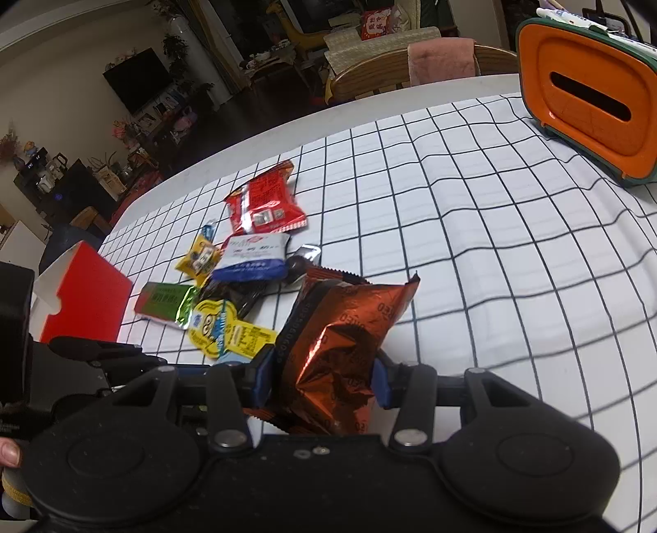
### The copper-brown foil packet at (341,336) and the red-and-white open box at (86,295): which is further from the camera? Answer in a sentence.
When the copper-brown foil packet at (341,336) and the red-and-white open box at (86,295) are compared by camera distance, the farther is the red-and-white open box.

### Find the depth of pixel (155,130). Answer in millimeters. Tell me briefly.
The distance from the camera to pixel (155,130) is 2699 millimeters.

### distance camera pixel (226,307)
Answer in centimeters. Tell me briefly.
Pixel (226,307) has a depth from the camera of 25.6 centimeters.

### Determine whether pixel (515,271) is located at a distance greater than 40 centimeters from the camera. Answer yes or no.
no

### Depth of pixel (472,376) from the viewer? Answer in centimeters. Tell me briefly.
The depth of pixel (472,376) is 8.2 centimeters.

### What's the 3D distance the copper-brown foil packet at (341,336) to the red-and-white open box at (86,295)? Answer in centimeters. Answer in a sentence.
From the copper-brown foil packet at (341,336) to the red-and-white open box at (86,295) it is 36.4 centimeters.

